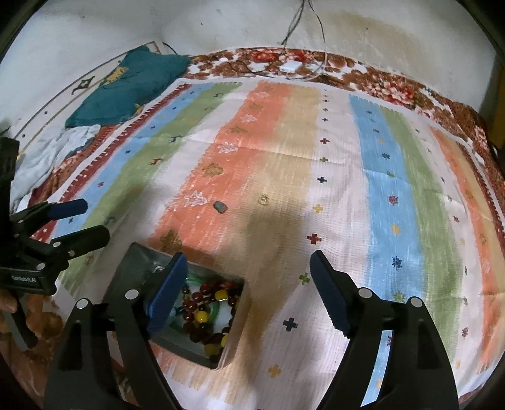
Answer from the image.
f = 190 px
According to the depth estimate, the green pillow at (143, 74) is 612 mm from the camera.
